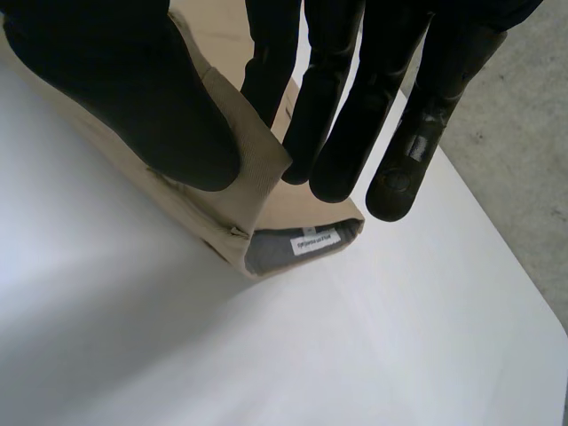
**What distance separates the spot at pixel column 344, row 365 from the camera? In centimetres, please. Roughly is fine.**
32

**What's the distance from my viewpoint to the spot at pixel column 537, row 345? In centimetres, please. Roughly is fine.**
60

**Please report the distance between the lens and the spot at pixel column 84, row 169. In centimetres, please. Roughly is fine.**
26

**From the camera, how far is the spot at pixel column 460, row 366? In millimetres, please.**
433

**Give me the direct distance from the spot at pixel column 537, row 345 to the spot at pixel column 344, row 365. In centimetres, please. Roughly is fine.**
48

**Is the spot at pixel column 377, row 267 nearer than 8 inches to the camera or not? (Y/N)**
N

